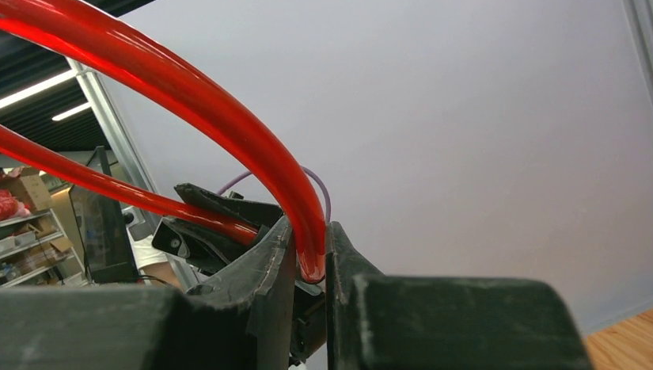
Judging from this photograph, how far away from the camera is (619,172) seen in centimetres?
70.0

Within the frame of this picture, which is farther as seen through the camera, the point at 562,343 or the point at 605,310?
the point at 605,310

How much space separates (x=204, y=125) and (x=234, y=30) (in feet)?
2.045

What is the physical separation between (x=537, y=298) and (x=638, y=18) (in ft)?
2.999

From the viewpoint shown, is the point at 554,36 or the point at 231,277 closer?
the point at 231,277

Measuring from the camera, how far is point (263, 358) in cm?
6.5

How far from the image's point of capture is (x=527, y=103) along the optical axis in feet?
2.215

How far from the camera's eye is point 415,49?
653 millimetres

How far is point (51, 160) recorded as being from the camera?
187mm

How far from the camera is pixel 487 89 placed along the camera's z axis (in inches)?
26.33

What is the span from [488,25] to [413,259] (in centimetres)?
48.4

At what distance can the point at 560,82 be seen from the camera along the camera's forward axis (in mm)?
673

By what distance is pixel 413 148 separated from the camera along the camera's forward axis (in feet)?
2.220

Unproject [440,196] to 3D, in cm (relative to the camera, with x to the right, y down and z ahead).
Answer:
(23.1, 2.3, 69.1)

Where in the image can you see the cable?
[206, 107]

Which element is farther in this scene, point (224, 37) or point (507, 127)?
point (507, 127)

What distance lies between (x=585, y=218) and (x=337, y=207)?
521 millimetres

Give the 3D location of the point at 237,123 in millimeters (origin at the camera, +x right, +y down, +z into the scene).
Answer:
(-25, -17, 95)
